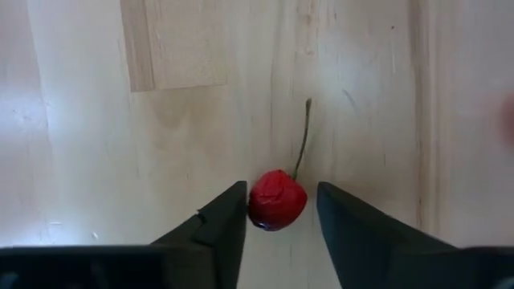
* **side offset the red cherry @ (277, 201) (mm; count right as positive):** -3
